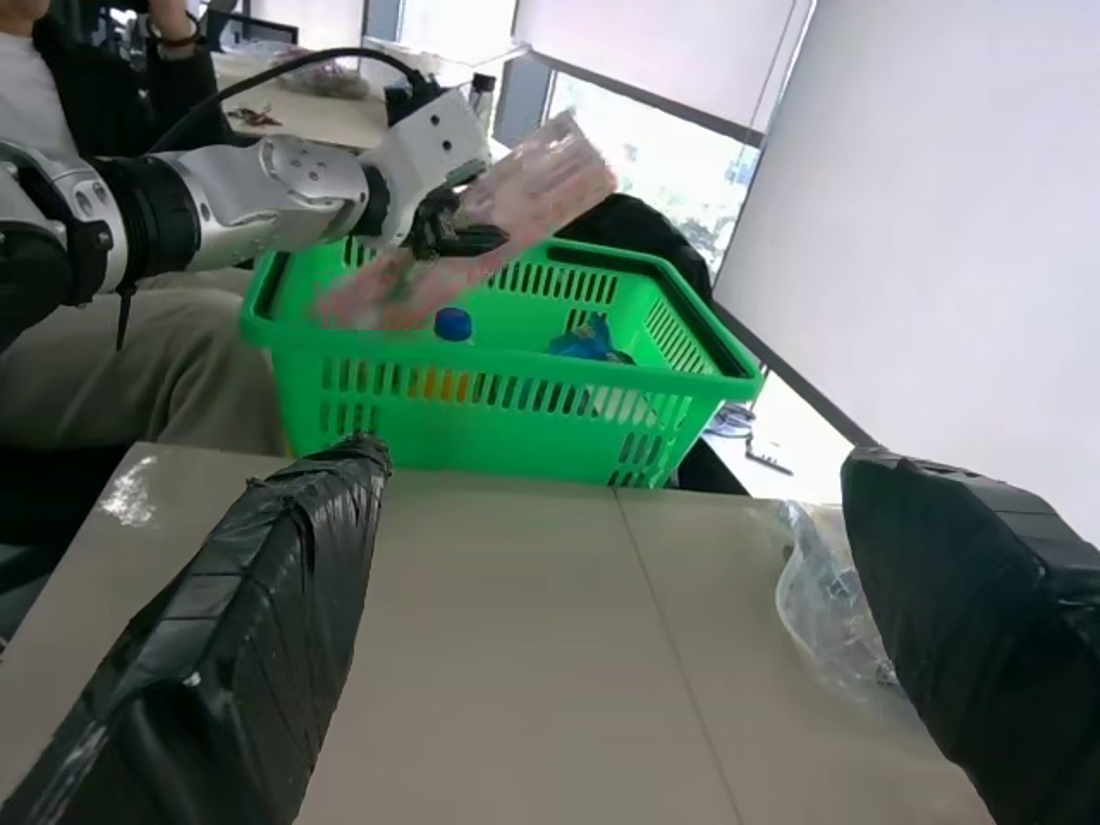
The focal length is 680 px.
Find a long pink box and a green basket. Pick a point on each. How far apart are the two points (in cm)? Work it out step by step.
Long pink box: pixel (516, 189), depth ~ 50.1 cm
Green basket: pixel (516, 403), depth ~ 53.4 cm
Difference in the image plane ~ 15.7 cm
Depth difference = 53.4 - 50.1 = 3.3 cm
Straight-line distance = sqrt(difference in the image plane**2 + depth difference**2) = sqrt(15.7**2 + 3.3**2) = 16.0 cm
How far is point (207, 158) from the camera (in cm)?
35.5
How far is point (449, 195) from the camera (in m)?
0.468
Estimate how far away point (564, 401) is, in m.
0.540
